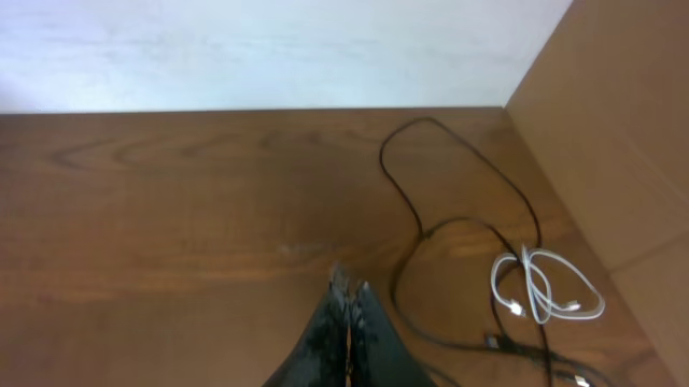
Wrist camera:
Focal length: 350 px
lens-to-pixel (621, 299) distance (cm): 56
measured distance pixel (132, 85) to pixel (99, 89) (cm): 6
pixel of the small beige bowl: small beige bowl not visible
brown cardboard side panel position in the image: (614, 129)
